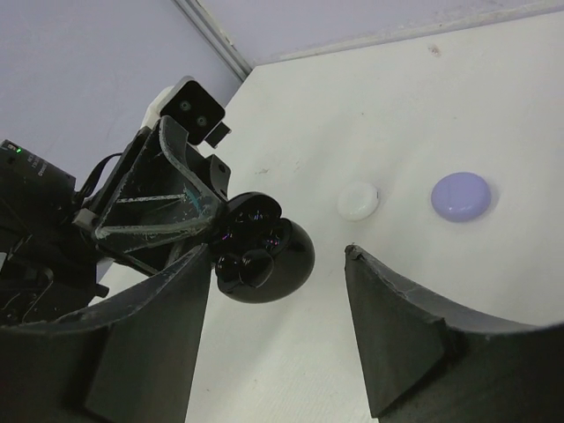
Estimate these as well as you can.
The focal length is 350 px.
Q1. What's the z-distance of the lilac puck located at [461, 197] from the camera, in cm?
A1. About 30.7 cm.

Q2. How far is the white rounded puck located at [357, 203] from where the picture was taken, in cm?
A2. 38.9 cm, roughly.

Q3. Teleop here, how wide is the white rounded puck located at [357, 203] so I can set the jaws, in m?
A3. roughly 0.049 m

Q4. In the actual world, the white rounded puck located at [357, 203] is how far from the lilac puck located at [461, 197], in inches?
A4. Approximately 4.4 in.

